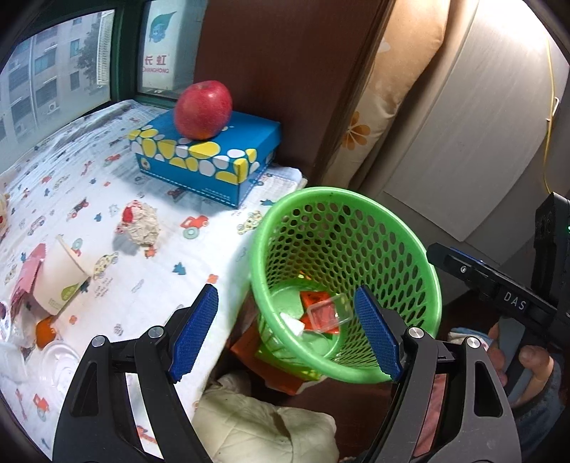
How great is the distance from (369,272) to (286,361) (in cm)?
22.7

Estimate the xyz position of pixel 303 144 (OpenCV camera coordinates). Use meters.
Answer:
(0.031, -0.157, 0.381)

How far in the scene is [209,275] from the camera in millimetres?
247

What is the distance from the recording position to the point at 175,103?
537 mm

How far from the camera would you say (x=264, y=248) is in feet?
0.77

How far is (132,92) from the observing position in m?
0.54

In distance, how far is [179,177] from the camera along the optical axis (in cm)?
31.0

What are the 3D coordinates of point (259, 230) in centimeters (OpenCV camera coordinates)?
(-3.0, 0.1, 24.1)

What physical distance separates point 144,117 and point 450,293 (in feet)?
4.66

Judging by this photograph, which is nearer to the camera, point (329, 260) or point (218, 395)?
point (218, 395)

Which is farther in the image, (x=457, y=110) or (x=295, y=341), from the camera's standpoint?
(x=457, y=110)

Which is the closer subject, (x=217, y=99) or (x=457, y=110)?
(x=217, y=99)

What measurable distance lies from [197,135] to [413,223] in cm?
67.1

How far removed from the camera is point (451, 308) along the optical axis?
2.934 ft

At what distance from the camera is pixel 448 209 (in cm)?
55.2

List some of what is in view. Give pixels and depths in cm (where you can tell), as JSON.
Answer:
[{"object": "tipped paper cup", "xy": [61, 278]}, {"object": "green basket", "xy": [419, 263], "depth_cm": 29.5}, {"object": "red apple", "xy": [203, 108], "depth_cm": 23.8}, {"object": "crumpled paper ball", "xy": [141, 225], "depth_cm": 23.1}, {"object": "pink wrapper", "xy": [26, 275]}]

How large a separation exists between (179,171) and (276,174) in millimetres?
176

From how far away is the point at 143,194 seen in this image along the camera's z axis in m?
0.30
